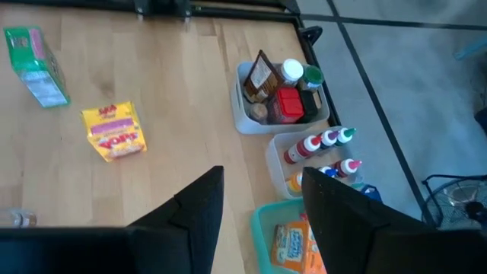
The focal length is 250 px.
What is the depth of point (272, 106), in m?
0.530
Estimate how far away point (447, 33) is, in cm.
263.8
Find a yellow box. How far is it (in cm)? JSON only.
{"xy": [114, 131], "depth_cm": 35.1}
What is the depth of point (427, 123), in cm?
201.3
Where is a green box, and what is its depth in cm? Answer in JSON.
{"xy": [34, 65], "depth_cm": 34.4}
